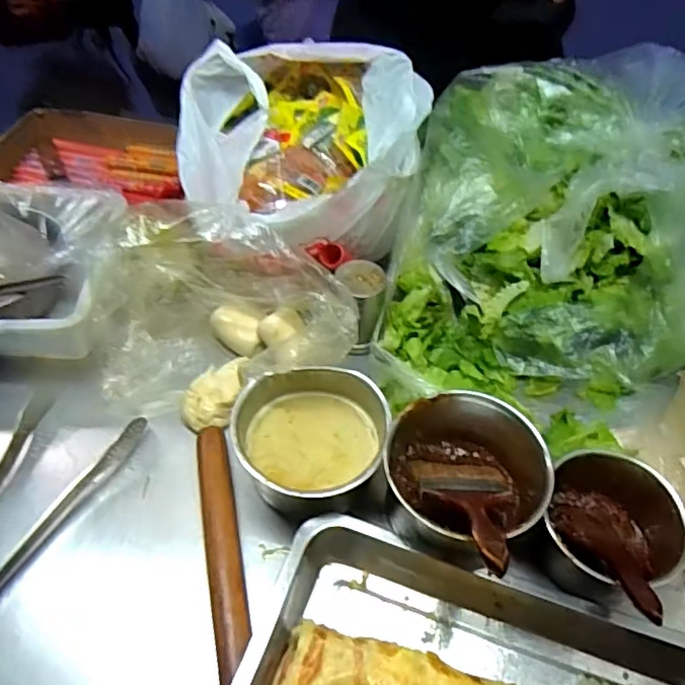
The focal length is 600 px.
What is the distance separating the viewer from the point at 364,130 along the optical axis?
760mm

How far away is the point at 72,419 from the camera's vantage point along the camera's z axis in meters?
0.70

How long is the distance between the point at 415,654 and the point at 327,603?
9.7 cm

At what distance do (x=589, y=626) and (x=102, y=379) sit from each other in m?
0.57

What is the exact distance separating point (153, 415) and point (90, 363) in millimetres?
114

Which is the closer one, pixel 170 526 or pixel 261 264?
pixel 170 526

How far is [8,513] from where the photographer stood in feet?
1.99

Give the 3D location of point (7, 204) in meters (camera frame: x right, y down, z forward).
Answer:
(-0.454, -0.187, 0.810)

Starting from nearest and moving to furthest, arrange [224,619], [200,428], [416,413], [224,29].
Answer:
[224,619], [416,413], [200,428], [224,29]

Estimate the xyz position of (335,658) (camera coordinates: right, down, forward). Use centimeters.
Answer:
(-0.5, 25.7, 48.8)

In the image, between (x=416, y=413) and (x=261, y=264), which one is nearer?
(x=416, y=413)

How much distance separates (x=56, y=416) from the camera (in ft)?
2.26

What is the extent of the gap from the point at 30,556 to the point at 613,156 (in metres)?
0.78

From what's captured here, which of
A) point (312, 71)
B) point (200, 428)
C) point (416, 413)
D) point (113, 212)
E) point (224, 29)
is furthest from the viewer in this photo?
point (224, 29)

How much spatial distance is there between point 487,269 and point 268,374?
0.33 meters

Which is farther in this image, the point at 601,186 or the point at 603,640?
the point at 601,186

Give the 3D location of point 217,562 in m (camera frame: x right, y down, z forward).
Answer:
(-0.116, 0.205, 0.557)

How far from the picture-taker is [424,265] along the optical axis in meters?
0.78

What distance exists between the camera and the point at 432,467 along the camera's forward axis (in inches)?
24.52

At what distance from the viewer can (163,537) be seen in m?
0.59

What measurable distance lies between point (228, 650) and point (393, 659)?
139 millimetres

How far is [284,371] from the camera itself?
62.5 centimetres

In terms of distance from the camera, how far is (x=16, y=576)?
0.56 metres
